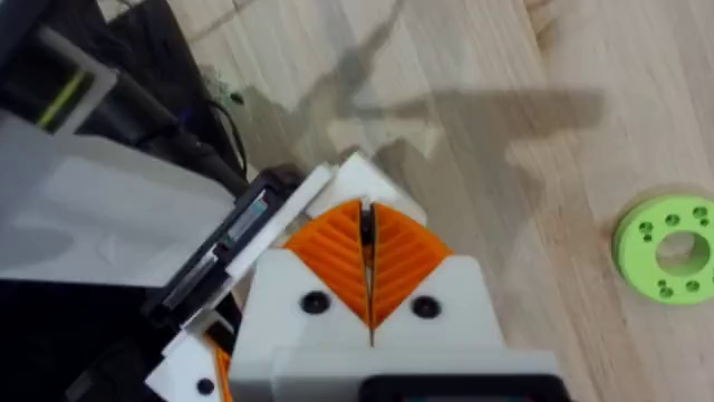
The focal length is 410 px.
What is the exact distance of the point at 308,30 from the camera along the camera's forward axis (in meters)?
0.363

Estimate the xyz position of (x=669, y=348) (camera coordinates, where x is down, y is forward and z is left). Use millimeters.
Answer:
(135, 358, -271)

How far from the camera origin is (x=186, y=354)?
22.5cm

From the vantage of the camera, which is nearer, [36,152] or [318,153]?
[36,152]

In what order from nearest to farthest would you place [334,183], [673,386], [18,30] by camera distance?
[18,30]
[334,183]
[673,386]

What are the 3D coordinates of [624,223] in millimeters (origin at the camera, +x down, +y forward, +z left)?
(24, 334, -216)

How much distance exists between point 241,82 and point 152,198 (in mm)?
243

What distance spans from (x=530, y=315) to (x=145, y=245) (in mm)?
331

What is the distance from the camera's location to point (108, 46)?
389mm

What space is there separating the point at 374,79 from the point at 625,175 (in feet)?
0.737

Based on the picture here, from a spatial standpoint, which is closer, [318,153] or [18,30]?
[18,30]

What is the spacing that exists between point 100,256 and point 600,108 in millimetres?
354

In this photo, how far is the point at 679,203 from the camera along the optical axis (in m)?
0.315

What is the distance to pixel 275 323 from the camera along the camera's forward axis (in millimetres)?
126

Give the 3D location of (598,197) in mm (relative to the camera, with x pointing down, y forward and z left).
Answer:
(2, 343, -200)

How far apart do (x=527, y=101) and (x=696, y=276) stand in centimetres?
19.2

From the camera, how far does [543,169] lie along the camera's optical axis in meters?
0.347

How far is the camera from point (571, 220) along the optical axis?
35.2 centimetres

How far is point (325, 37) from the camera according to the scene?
361mm

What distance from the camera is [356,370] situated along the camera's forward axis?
10.1cm

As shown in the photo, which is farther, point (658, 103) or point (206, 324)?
point (658, 103)

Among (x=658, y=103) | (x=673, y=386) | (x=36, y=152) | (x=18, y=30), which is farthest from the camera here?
(x=673, y=386)

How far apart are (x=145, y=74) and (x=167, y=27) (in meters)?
0.049
